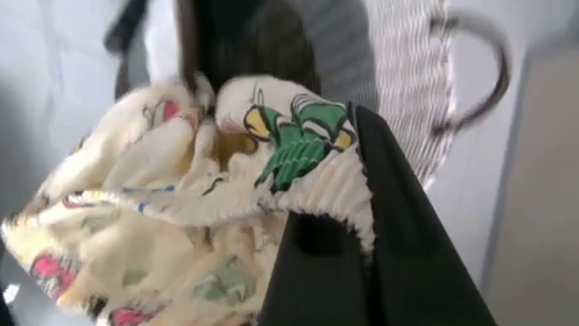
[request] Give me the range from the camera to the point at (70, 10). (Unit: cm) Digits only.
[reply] 74.3
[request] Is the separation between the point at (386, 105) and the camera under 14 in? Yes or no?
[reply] No.
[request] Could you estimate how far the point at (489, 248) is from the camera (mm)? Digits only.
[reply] 1170
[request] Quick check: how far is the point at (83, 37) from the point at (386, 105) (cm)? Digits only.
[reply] 52.5
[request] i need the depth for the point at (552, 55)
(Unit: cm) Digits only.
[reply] 118.6
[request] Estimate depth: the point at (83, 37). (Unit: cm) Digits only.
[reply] 75.2
